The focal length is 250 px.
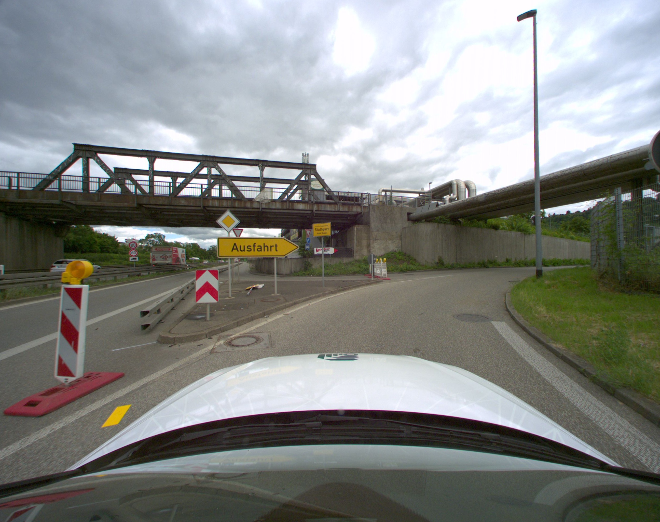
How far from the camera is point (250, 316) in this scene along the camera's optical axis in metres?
6.30

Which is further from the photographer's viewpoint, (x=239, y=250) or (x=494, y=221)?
(x=494, y=221)

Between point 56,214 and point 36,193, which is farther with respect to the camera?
point 56,214

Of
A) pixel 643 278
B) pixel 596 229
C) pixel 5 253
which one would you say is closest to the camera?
pixel 643 278

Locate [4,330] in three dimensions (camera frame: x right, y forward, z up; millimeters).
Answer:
(-7437, 5567, -1589)

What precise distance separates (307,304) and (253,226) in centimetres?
2455

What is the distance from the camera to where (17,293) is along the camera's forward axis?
9.06 meters

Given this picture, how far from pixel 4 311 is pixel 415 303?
42.4ft

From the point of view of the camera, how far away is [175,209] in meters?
22.6

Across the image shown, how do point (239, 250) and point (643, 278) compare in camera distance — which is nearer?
point (643, 278)

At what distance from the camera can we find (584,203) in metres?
6.95

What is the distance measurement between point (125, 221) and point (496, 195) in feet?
118

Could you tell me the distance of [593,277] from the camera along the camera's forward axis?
28.9 feet

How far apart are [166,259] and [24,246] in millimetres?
13302

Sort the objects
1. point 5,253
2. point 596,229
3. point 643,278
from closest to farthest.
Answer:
point 643,278
point 596,229
point 5,253

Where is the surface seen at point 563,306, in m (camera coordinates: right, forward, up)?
(5.55, 6.00, -1.13)

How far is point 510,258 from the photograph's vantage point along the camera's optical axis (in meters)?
26.1

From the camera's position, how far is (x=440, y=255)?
23159 millimetres

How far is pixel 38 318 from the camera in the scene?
268 inches

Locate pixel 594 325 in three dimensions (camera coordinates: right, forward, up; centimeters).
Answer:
(482, 457, -120)

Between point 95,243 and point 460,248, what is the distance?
98.1 m

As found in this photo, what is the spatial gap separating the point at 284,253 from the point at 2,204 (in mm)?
26714

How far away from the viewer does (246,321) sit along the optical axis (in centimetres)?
605
